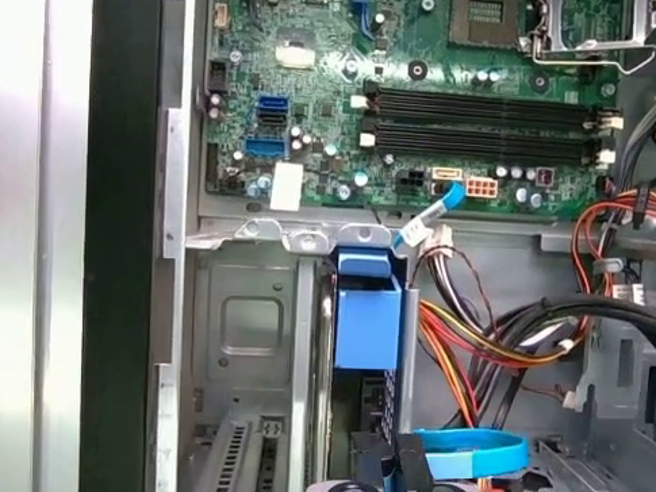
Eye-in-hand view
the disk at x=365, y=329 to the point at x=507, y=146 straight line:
18.4 cm
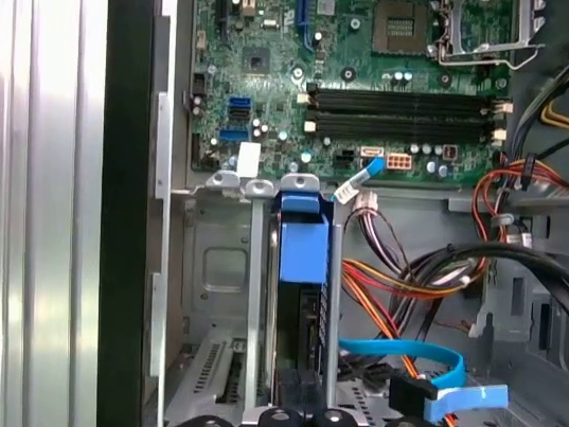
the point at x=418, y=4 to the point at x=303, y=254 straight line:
24.4 cm
